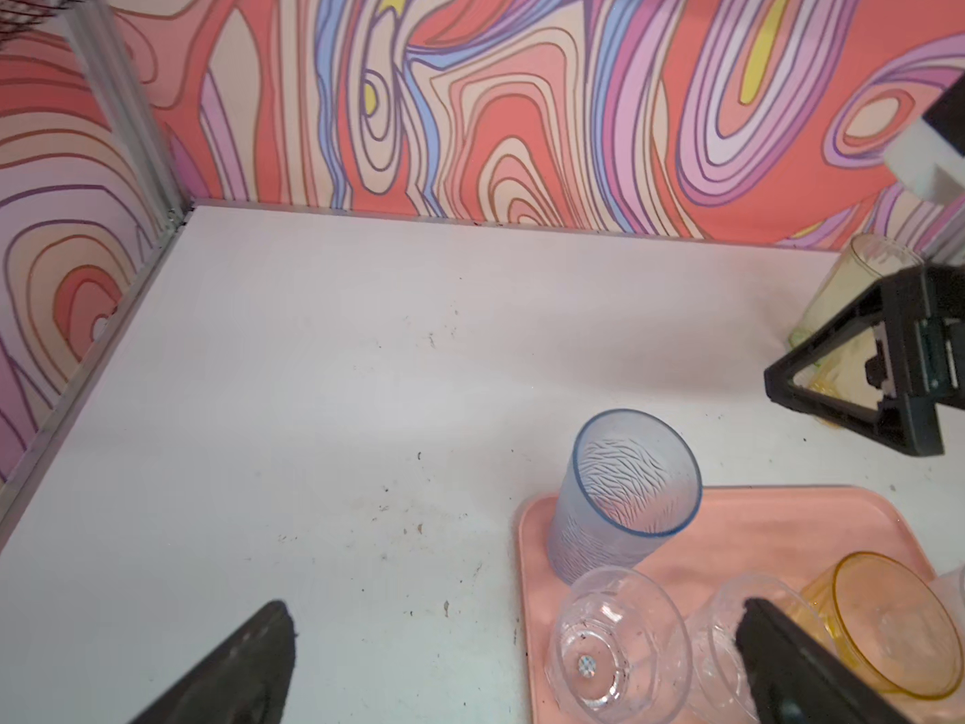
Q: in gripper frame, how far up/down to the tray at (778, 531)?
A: 0.232 m down
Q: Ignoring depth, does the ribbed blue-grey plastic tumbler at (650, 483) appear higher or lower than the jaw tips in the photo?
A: higher
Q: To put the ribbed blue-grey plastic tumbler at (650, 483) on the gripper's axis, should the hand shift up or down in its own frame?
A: down
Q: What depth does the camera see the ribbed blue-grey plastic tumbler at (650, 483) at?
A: 0.335 m
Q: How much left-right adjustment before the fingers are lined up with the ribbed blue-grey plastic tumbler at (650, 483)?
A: 0.099 m right
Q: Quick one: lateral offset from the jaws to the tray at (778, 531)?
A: 0.246 m right
